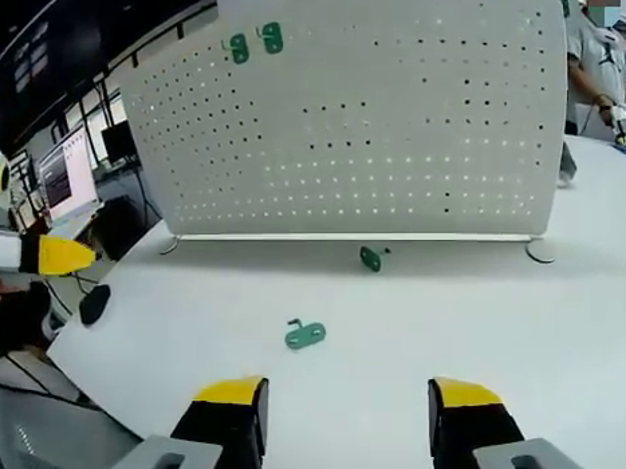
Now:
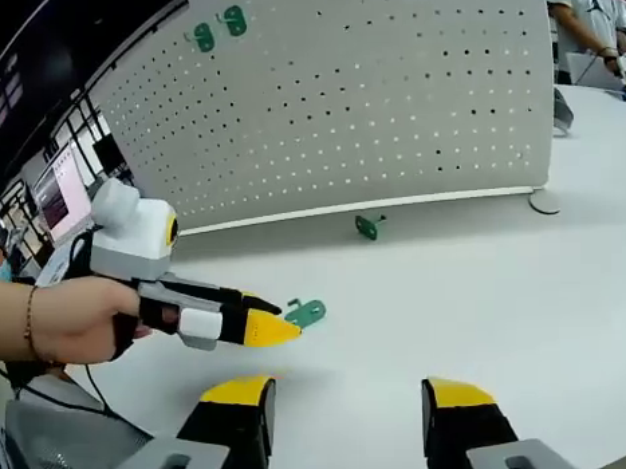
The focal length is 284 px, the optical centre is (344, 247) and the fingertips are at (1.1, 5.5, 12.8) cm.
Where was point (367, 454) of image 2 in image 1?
out of view
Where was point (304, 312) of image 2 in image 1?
[305, 333]
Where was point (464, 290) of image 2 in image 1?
[460, 327]
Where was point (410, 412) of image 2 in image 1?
[404, 430]
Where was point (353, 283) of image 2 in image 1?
[353, 309]
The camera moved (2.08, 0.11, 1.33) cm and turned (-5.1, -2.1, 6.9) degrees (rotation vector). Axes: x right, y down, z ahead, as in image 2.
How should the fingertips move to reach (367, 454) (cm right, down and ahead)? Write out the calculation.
Same point in image 1: out of view, so can't triangulate
Depth by eye ~ 17.6 cm
Right of the camera ~ 1.8 cm
Down from the camera ~ 16.1 cm
From the fingertips = (right, down, depth) - fingertips = (1.8, 16.1, 17.6) - (1.1, 5.5, 12.8) = (0.7, 10.6, 4.8) cm
Between the fingers? no
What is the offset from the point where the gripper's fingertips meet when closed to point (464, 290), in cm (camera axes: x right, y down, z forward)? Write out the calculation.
Same point in image 1: (460, 327)
Lens distortion: too large to triangulate
Depth by eye ~ 26.8 cm
Right of the camera ~ 12.2 cm
Down from the camera ~ 4.4 cm
From the fingertips = (right, down, depth) - fingertips = (12.2, 4.4, 26.8) - (1.1, 5.5, 12.8) = (11.1, -1.1, 14.0) cm
Between the fingers? no
